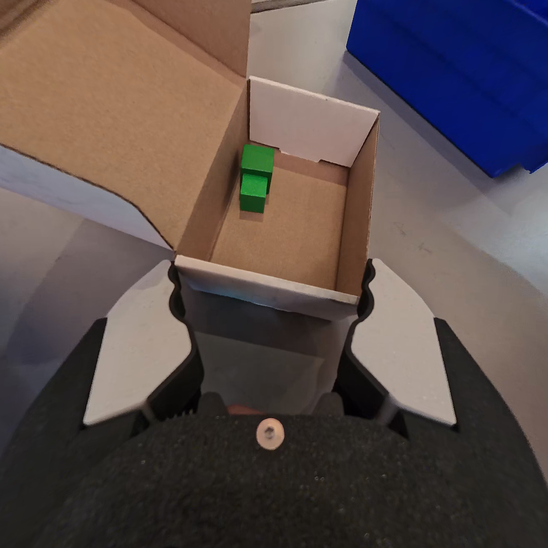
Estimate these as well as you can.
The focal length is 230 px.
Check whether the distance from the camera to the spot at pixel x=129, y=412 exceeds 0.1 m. no
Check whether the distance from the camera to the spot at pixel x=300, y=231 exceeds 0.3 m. no
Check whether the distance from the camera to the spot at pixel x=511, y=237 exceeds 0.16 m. yes
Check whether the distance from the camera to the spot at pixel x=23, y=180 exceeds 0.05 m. yes
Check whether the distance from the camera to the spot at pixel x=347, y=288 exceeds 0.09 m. yes
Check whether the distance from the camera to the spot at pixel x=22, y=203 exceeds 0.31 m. no
